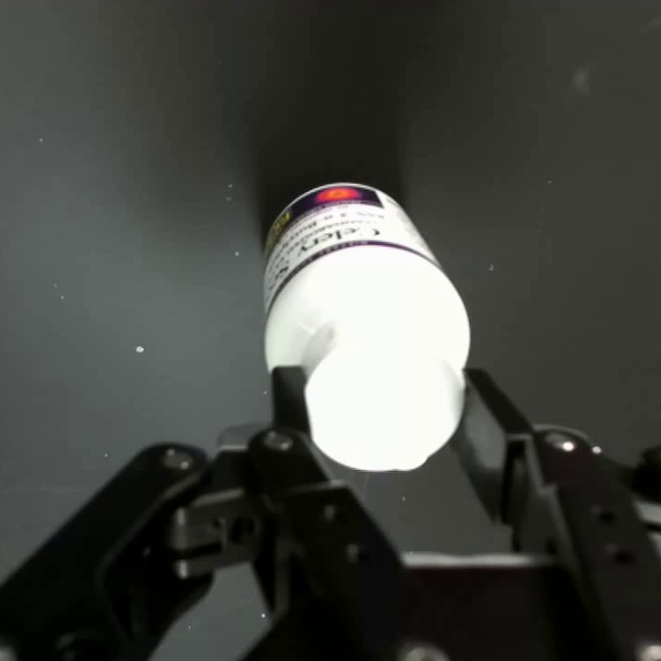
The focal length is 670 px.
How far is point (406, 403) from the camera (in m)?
0.155
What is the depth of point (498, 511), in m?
0.139
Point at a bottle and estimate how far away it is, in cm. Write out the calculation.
Location: (366, 313)
Endpoints: (301, 367), (447, 277)
Span in the image = sqrt((447 - 301)^2 + (367 - 277)^2) = 172 px
Real span ≈ 4.4 cm
Depth = focal length * real span / span in the image = 670 * 4.4 / 172 = 17.1 cm
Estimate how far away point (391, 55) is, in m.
0.237
